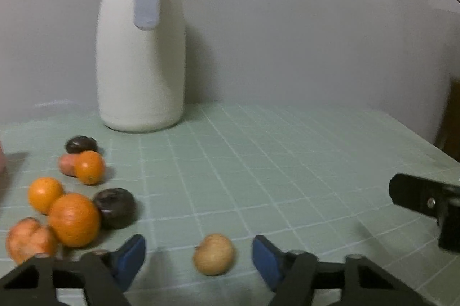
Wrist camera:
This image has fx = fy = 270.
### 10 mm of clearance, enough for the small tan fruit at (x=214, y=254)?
no

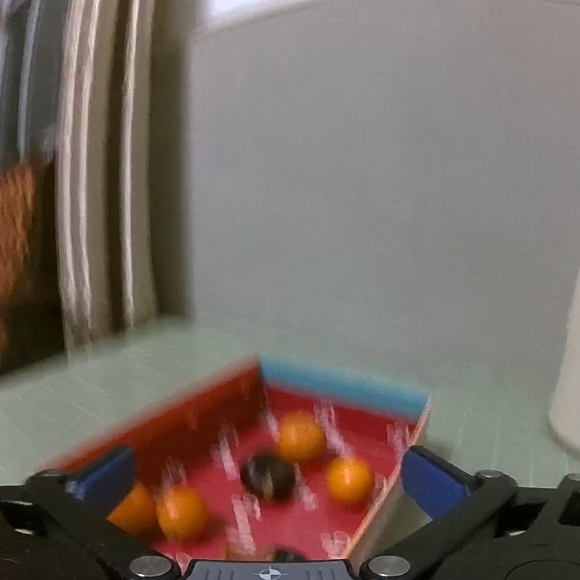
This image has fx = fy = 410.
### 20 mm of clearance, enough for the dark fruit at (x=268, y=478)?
no

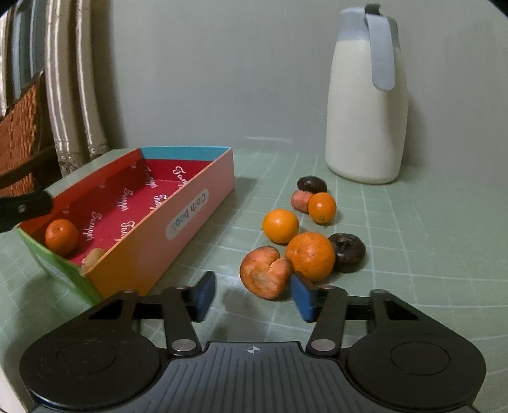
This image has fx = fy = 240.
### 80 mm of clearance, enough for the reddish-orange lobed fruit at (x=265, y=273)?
yes

